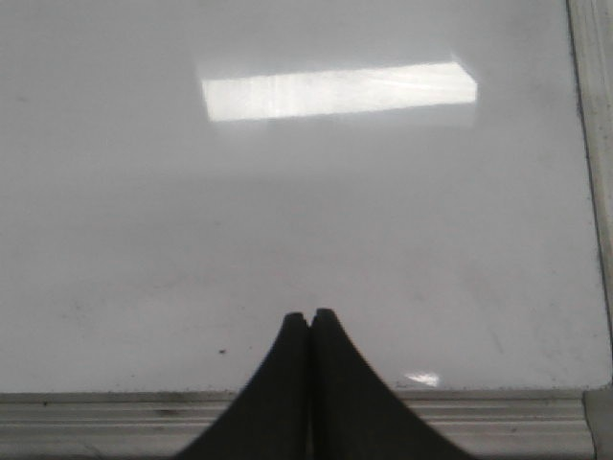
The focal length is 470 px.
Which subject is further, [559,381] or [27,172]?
[27,172]

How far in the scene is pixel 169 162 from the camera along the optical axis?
168mm

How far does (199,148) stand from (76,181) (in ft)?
0.147

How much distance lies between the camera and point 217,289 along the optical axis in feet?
0.519

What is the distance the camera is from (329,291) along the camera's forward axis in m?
0.157

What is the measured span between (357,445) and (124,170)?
5.34 inches

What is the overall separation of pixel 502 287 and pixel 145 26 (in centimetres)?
15.6

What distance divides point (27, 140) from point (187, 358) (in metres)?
0.097

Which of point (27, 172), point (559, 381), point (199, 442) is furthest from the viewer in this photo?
point (27, 172)

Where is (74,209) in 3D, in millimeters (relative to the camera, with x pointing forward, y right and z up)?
(165, -83, 4)

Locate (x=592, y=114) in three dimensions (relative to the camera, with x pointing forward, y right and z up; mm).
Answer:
(161, 96, 36)

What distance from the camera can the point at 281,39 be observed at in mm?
172

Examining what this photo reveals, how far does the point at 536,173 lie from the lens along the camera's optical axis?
161mm

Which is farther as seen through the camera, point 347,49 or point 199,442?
point 347,49

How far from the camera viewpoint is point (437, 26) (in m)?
0.170

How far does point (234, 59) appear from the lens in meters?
0.172

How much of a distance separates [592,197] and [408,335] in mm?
77

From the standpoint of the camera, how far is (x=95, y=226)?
164 millimetres

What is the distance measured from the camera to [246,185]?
164 mm

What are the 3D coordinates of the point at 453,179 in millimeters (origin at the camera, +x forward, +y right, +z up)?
(163, 50, 14)

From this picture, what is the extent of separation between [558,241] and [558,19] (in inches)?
3.14

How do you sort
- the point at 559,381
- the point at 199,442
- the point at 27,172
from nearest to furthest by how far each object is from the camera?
the point at 199,442 → the point at 559,381 → the point at 27,172
